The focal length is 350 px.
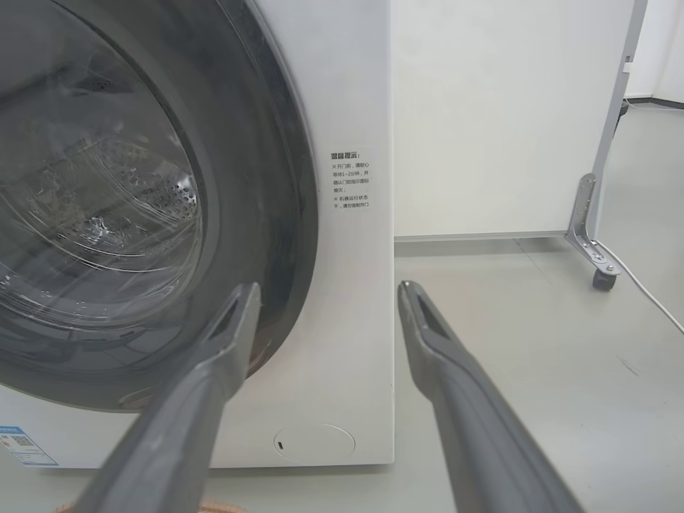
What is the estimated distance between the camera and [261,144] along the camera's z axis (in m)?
0.260

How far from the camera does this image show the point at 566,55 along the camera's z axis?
73.9 centimetres

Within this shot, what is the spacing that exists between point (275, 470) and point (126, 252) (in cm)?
39.4

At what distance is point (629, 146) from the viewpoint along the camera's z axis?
1786 mm

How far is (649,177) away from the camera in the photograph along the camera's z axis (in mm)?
1411

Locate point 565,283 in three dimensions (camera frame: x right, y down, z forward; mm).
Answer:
(561, 67, 865)

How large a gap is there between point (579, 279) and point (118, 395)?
988mm

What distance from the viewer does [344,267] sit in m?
0.330

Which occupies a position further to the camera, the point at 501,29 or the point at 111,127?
the point at 501,29

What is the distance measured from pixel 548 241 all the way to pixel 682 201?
58.1cm

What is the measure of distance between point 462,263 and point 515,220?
7.06 inches

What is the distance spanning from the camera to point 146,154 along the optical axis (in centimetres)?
32.1

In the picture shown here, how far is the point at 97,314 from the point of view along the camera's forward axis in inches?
14.01

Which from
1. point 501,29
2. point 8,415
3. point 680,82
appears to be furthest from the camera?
point 680,82

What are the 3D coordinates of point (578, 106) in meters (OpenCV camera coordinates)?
(0.524, -0.333, 0.785)

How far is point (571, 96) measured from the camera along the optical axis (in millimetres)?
776

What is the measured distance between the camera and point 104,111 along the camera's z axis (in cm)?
30.0

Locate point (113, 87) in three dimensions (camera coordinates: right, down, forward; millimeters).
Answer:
(-182, -135, 282)

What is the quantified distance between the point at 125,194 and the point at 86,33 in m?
0.143

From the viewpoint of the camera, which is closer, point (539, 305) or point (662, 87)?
point (539, 305)

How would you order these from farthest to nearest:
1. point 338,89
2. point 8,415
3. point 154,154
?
point 8,415
point 154,154
point 338,89

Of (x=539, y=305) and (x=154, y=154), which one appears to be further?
(x=539, y=305)

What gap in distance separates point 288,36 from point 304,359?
30.1cm
